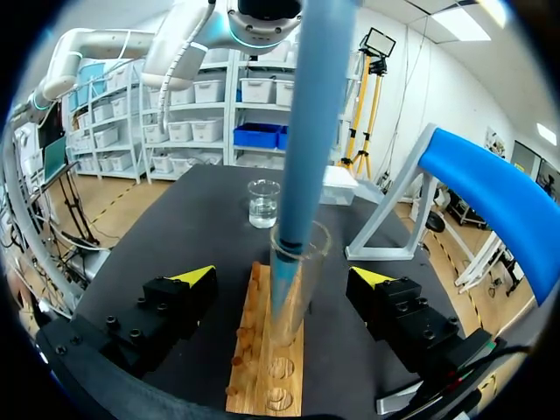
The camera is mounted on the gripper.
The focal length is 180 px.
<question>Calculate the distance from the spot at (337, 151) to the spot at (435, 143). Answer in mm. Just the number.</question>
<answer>1794</answer>
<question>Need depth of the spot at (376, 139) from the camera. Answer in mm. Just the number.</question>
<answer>2091</answer>
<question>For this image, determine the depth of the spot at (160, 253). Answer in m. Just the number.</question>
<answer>0.279</answer>
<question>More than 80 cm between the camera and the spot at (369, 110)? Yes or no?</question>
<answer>Yes.</answer>
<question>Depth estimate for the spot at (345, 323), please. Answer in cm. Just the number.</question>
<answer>21.4</answer>
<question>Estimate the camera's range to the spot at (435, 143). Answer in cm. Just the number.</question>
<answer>18.5</answer>
